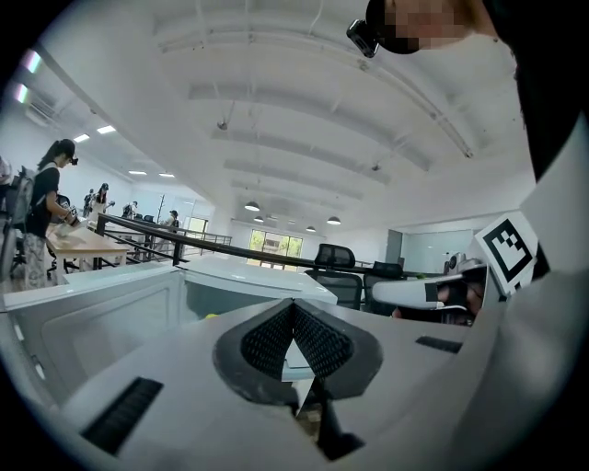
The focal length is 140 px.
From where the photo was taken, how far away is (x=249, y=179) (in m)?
4.805

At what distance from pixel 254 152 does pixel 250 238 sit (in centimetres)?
326.6

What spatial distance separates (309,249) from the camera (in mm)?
5792

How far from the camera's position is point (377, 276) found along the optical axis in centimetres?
135.2

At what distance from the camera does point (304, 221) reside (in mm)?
6025

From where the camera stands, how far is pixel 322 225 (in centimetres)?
608.5

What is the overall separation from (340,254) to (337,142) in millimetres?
3071

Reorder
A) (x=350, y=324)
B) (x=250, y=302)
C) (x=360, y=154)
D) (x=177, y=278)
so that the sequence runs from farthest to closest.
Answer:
(x=360, y=154)
(x=250, y=302)
(x=177, y=278)
(x=350, y=324)

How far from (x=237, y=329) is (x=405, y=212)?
636.3 cm

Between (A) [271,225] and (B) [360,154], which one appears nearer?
(B) [360,154]

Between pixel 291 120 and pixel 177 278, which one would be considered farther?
pixel 291 120

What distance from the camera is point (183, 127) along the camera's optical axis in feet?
6.825

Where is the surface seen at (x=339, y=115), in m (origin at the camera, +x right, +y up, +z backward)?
(0.867, 2.255, -2.132)

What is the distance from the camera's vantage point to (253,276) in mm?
397

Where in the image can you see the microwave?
[249, 277]

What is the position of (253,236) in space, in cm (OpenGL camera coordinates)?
(-165.7, -17.4, -557.6)

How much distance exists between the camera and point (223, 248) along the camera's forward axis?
1.169m

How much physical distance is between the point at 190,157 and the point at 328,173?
3.847m
